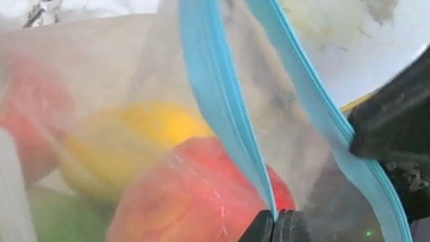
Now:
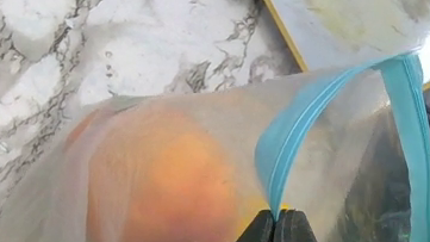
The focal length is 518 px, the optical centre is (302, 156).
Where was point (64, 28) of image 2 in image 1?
[38, 9]
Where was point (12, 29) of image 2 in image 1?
out of view
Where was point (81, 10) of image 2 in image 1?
out of view
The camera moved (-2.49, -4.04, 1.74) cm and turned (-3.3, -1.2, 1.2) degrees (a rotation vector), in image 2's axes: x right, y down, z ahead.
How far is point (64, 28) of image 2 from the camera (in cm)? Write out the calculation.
In image 1: (38, 9)
Lens distortion: small
Without the rotation = (38, 9) rotated by (3.3, 1.2, -1.2) degrees = (44, -17)
Disparity in y = -17 - 28 = -45 px
Pixels from centre = -17 - 156 = -173 px
Depth = (focal length · move down - pixels from centre · move ahead) / disparity = (518 · (-4.04) - (-173) · 1.74) / (-45) = (-2092.72 - (-301.02)) / (-45) = -1791.7 / (-45) = 39.8 cm
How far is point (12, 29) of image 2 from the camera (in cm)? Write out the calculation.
In image 1: out of view, so can't triangulate
Depth by eye ≈ 37.6 cm
